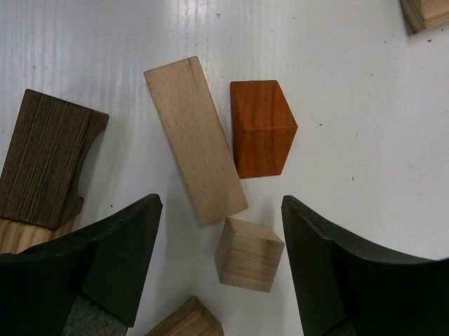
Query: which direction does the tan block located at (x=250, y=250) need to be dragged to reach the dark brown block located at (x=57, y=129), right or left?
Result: left
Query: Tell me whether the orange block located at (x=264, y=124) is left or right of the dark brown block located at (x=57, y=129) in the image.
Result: right
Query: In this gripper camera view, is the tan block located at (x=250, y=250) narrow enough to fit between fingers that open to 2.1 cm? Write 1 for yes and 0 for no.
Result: 0
